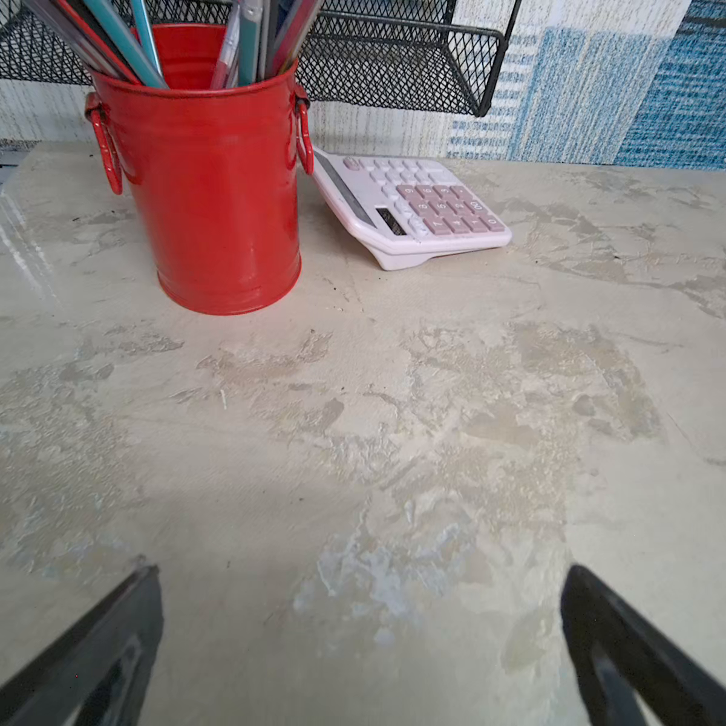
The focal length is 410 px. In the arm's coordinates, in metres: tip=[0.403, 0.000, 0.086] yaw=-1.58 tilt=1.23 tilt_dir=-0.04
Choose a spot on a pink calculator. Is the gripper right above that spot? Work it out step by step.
Pink calculator: pixel (409, 210)
Spot straight below the gripper: (347, 644)
Error right in the picture ≈ 0.036 m
Error up in the picture ≈ 0.236 m
Picture right, in the arm's axes = (cos(yaw), sin(yaw)) = (cos(-1.58), sin(-1.58)) = (-0.009, -1.000)
Picture up, in the arm's axes = (-sin(yaw), cos(yaw)) = (1.000, -0.009)
Move = error right × picture right + error up × picture up = 0.036 × (-0.009, -1.000) + 0.236 × (1.000, -0.009) = (0.236, -0.038) m
Target = tip + move = (0.403, 0.000) + (0.236, -0.038) = (0.639, -0.038) m
Length of the move = √(0.236² + (-0.038)²) = 0.239 m
Lined up (within 0.02 m)? 0.239 ≥ 0.02, so no
